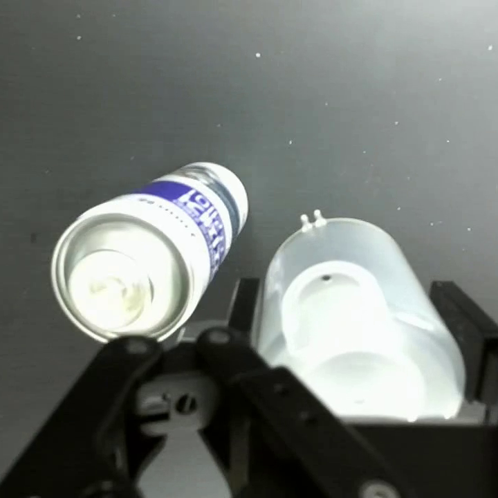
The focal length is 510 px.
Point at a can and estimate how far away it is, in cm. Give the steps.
Location: (142, 247)
Opposite edges: (128, 193), (185, 321)
Span in the image = √((185 − 128)² + (321 − 193)²) = 140 px
True span ≈ 5.9 cm
Distance from the camera = focal length × true span / span in the image = 510 × 5.9 / 140 = 21.5 cm
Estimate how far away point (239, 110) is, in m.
0.343
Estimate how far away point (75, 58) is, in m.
0.346
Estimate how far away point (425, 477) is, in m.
0.083
